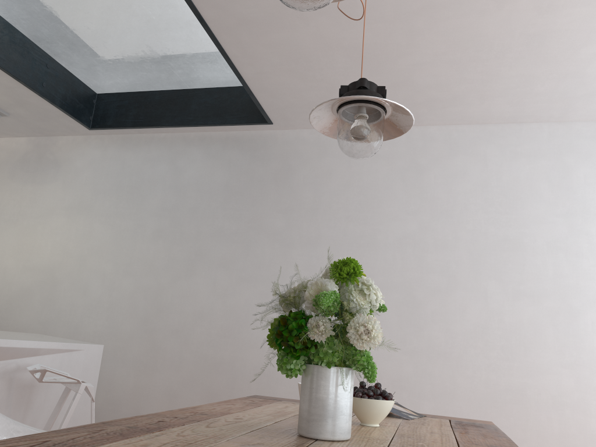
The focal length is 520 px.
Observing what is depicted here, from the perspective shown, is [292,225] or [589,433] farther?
[292,225]

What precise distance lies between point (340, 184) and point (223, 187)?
0.88 m

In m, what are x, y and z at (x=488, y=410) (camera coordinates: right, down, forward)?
(1.11, 1.09, 3.01)

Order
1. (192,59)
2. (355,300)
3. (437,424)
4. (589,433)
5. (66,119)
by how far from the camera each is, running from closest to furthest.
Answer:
(355,300) < (437,424) < (589,433) < (192,59) < (66,119)

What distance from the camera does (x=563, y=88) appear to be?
9.65 ft

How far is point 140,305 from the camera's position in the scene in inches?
147

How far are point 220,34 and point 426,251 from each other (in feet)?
5.95

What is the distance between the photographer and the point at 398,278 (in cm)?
333

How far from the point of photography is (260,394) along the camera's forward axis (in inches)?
132

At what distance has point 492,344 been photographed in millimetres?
3092

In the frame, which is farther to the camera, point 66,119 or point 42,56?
point 66,119

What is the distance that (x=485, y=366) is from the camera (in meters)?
3.07

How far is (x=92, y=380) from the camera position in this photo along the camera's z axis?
3.07 metres

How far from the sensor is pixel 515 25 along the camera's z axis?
2436 millimetres

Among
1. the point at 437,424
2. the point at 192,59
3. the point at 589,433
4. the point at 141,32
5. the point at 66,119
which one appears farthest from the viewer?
the point at 66,119

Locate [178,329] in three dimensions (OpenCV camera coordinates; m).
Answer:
(-0.84, 0.74, 3.61)

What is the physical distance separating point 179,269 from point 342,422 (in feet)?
8.82

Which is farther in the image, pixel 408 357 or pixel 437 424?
pixel 408 357

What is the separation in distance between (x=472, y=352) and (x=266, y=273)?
1407 millimetres

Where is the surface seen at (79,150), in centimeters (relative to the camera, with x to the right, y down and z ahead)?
(-179, -60, 422)

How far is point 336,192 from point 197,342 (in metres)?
1.41

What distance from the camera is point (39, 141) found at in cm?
434

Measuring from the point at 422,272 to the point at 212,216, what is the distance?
154cm
